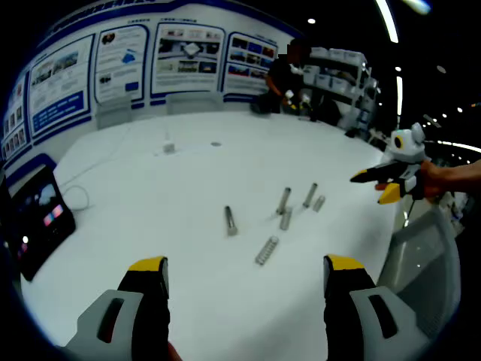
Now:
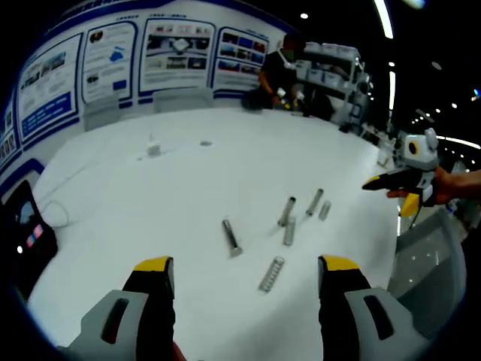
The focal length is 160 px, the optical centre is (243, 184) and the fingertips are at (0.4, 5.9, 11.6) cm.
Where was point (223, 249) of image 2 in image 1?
[223, 230]
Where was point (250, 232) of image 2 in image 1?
[249, 218]
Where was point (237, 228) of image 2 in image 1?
[236, 214]
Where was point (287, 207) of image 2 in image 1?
[283, 197]
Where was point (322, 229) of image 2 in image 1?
[317, 218]
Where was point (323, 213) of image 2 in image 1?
[317, 205]
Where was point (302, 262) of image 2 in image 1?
[295, 244]
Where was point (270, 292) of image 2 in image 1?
[265, 267]
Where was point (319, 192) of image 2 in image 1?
[314, 186]
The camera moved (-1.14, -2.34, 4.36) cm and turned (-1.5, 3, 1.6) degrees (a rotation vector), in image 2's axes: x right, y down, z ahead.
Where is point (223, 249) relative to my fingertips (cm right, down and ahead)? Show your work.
Match in image 1: (223, 230)
Lens distortion: too large to triangulate
Depth by eye ≈ 21.0 cm
Right of the camera ≈ -2.8 cm
Down from the camera ≈ 9.1 cm
Offset = (right, down, depth) - fingertips = (-2.8, 9.1, 21.0) - (0.4, 5.9, 11.6) = (-3.2, 3.2, 9.4) cm
Between the fingers? no
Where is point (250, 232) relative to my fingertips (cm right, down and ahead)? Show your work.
Match in image 1: (249, 218)
Lens distortion: too large to triangulate
Depth by eye ≈ 24.1 cm
Right of the camera ≈ 1.1 cm
Down from the camera ≈ 7.5 cm
Offset = (right, down, depth) - fingertips = (1.1, 7.5, 24.1) - (0.4, 5.9, 11.6) = (0.7, 1.6, 12.5) cm
Between the fingers? no
